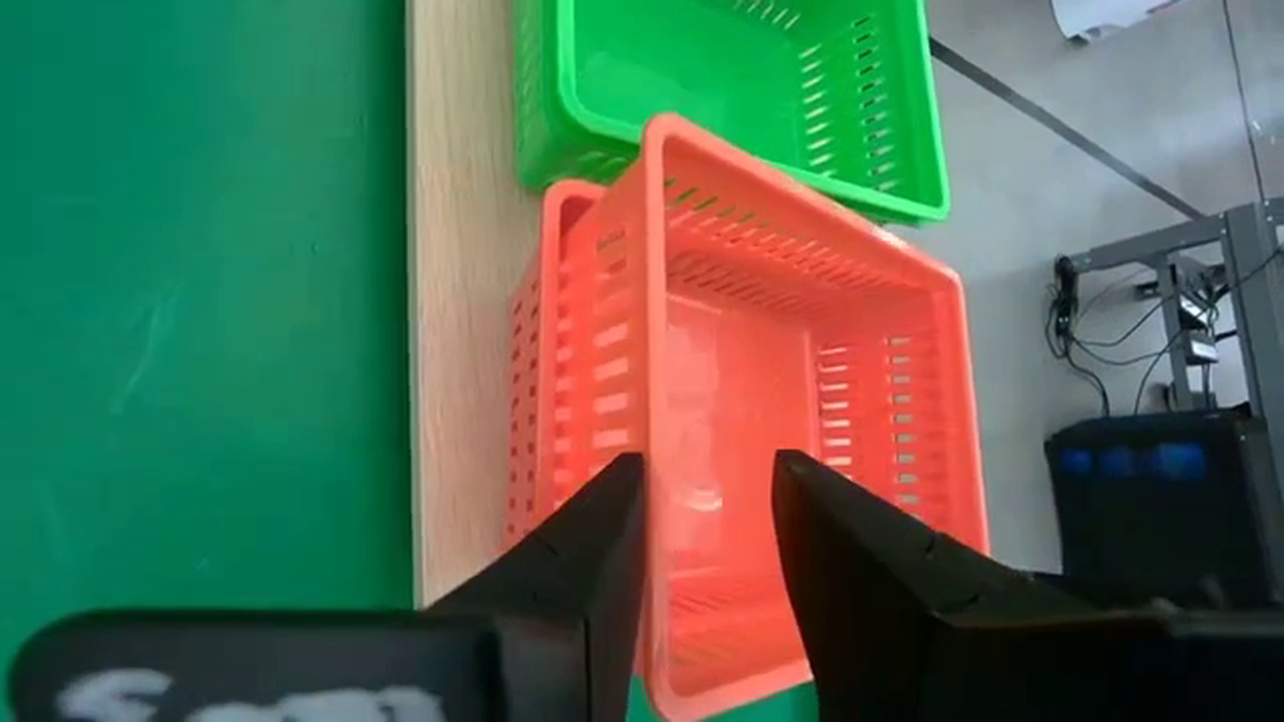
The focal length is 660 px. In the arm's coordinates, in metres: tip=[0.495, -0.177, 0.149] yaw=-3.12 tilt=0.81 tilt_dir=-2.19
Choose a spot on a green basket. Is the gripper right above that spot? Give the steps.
Green basket: at (795, 73)
Where the gripper would land: (508, 502)
Error right in the picture ~ 0.119 m
Error up in the picture ~ 0.190 m
Picture right, in the arm's axes = (cos(yaw), sin(yaw)) = (cos(-3.12), sin(-3.12)) = (-1.000, -0.022)
Picture up, in the arm's axes = (-sin(yaw), cos(yaw)) = (0.022, -1.000)
Move = error right * picture right + error up * picture up = 0.119 * (-1.000, -0.022) + 0.190 * (0.022, -1.000) = (-0.115, -0.193) m
Goal = tip + move = (0.495, -0.177) + (-0.115, -0.193) = (0.380, -0.370) m
Length of the move = sqrt((-0.115)**2 + (-0.193)**2) = 0.225 m
Lined up (within 0.02 m)? 0.225 >= 0.02, so no
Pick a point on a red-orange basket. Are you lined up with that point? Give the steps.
Red-orange basket: at (743, 329)
Where the gripper would land: (508, 502)
Error right in the picture ~ 0.087 m
Error up in the picture ~ 0.066 m
Picture right, in the arm's axes = (cos(yaw), sin(yaw)) = (cos(-3.12), sin(-3.12)) = (-1.000, -0.022)
Picture up, in the arm's axes = (-sin(yaw), cos(yaw)) = (0.022, -1.000)
Move = error right * picture right + error up * picture up = 0.087 * (-1.000, -0.022) + 0.066 * (0.022, -1.000) = (-0.086, -0.068) m
Goal = tip + move = (0.495, -0.177) + (-0.086, -0.068) = (0.409, -0.245) m
Length of the move = sqrt((-0.086)**2 + (-0.068)**2) = 0.110 m
Lined up (within 0.02 m)? 0.110 >= 0.02, so no
